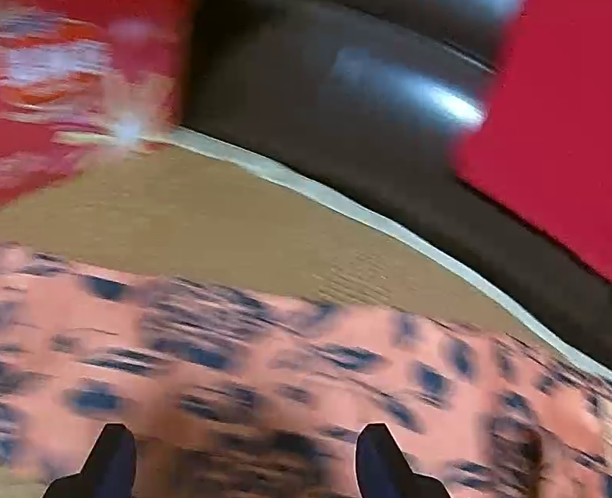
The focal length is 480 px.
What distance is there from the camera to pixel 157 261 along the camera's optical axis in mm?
256

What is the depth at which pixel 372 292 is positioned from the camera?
27.9cm

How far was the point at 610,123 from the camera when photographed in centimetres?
37.3

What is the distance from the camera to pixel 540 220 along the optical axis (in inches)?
15.45

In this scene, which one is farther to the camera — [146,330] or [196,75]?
[196,75]

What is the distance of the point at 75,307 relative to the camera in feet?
0.713

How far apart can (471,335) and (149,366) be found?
185 millimetres

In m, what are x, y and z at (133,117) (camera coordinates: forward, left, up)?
(0.357, 0.135, 0.109)

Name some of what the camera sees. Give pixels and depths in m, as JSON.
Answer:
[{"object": "dark sofa", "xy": [385, 7], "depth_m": 0.448}]

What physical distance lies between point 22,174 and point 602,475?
0.419 m

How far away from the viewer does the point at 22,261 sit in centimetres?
23.1

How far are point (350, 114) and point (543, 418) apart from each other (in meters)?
0.302

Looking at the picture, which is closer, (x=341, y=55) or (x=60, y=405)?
(x=60, y=405)

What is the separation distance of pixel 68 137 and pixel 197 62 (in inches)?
7.23

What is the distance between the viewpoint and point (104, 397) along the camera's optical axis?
182 millimetres

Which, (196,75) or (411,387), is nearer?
(411,387)

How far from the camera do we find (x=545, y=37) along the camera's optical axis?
387 mm

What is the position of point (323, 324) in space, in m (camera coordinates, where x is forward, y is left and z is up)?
(0.243, -0.009, -0.038)
